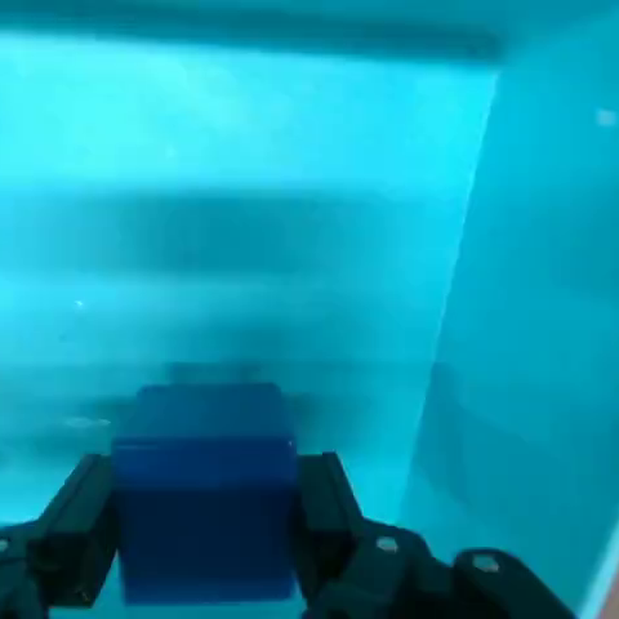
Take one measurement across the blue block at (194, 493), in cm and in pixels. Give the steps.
Real span ~ 4.3 cm
Edge pixels: (117, 495), (295, 492)
Apparent span = sqrt((295 - 117)**2 + (495 - 492)**2) = 178 px
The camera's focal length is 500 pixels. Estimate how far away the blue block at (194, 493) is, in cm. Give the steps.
Distance from the camera = focal length * real span / apparent span = 500 * 4.3 / 178 = 12.1 cm
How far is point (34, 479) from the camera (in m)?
0.226
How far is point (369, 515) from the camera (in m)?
0.244
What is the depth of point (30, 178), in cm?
17.9
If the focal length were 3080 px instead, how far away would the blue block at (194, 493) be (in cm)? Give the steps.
Distance from the camera = focal length * real span / apparent span = 3080 * 4.3 / 178 = 74.4 cm
